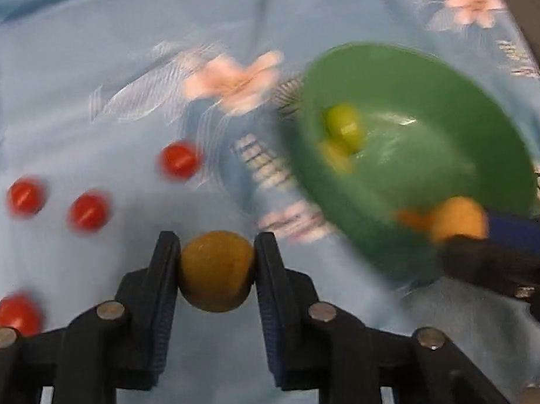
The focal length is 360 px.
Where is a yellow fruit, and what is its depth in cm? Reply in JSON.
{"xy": [218, 257], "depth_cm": 10.6}
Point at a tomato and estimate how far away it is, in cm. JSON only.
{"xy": [16, 311], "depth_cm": 16.9}
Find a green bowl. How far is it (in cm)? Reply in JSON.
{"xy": [436, 139], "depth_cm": 30.3}
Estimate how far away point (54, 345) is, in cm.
6.9
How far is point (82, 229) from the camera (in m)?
0.225
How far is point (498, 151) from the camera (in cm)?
24.7
